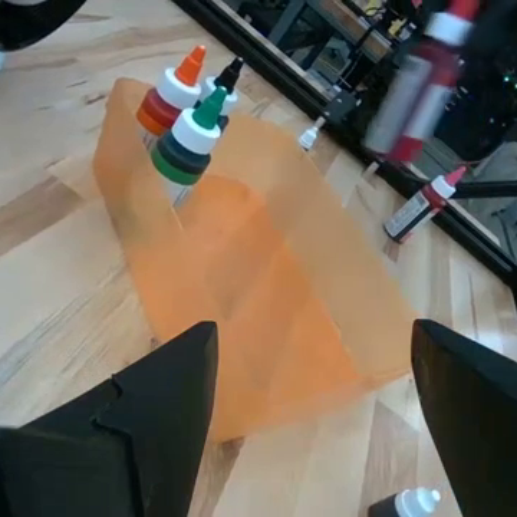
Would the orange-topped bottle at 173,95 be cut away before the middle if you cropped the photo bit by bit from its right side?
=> no
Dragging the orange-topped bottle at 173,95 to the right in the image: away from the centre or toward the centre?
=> toward the centre
